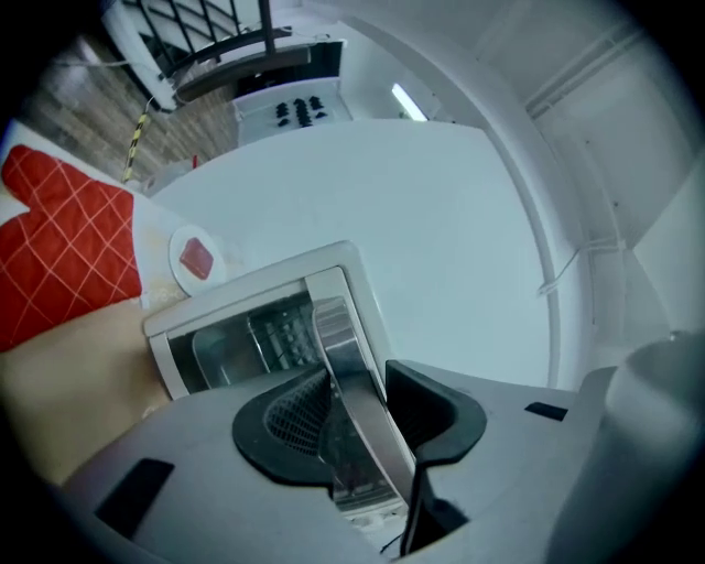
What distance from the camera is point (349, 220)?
491 millimetres

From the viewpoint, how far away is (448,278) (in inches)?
20.74

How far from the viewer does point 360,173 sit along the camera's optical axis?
0.503 meters

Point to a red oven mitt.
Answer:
[54, 255]

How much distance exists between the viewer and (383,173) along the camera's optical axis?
1.686ft

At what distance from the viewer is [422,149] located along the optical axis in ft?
1.780

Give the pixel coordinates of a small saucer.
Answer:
[195, 257]

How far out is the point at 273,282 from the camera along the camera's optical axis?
0.400 ft

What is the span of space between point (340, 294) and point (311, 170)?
53.9 centimetres

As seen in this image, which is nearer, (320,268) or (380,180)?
(320,268)

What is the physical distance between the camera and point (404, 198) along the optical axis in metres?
0.519

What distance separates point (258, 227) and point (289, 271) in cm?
43.8

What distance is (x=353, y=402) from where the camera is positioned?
9.2 cm

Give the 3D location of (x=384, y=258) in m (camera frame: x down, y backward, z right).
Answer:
(-0.071, -0.500, 0.089)

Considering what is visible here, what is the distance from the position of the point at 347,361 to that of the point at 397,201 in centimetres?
54.7

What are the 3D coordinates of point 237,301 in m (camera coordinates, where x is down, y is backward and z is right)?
(0.016, -0.118, -0.096)

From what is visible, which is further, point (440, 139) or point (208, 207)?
point (440, 139)

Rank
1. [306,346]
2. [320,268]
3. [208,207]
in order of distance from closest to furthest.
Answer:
[320,268]
[306,346]
[208,207]

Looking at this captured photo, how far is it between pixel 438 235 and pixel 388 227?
186 millimetres
